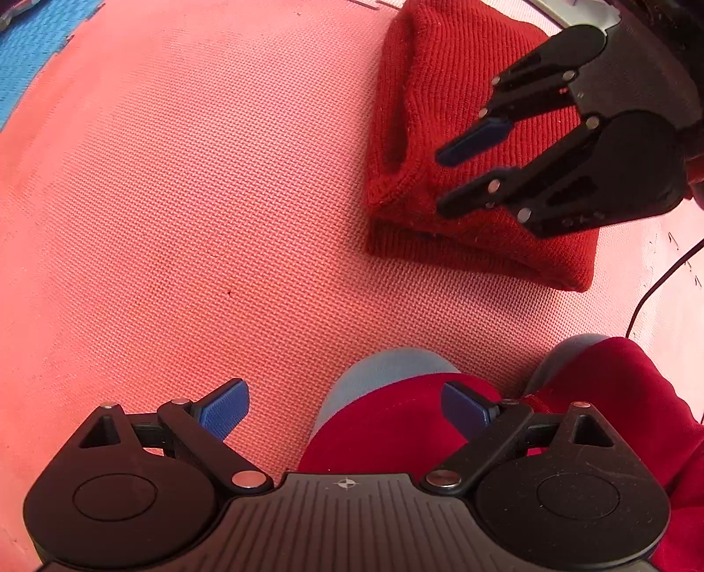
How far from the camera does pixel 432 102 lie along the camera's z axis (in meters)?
0.245

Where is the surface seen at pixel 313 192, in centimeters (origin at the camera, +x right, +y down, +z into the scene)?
(-3.3, -10.0, 29.7)

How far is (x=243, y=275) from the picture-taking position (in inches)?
11.23

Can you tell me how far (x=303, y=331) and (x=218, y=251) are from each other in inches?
4.25

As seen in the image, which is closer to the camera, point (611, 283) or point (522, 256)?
point (522, 256)

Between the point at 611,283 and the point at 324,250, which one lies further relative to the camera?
the point at 611,283

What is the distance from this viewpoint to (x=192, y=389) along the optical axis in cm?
27.4

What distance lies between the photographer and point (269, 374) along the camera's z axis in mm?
285

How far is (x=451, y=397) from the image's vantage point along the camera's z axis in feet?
0.403

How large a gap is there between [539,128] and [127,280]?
1.449 ft

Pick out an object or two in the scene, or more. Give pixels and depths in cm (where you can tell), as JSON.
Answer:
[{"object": "black cable", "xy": [660, 282]}, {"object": "folded red knit garment", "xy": [442, 104], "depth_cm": 24.4}]

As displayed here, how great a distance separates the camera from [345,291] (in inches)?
11.74

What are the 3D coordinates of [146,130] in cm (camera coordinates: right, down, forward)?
(-22.1, -18.3, 27.0)

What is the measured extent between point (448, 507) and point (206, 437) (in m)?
0.060

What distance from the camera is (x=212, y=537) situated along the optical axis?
0.134ft

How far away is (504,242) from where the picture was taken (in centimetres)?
26.7

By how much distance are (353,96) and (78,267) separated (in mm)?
352

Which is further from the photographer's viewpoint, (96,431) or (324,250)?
(324,250)
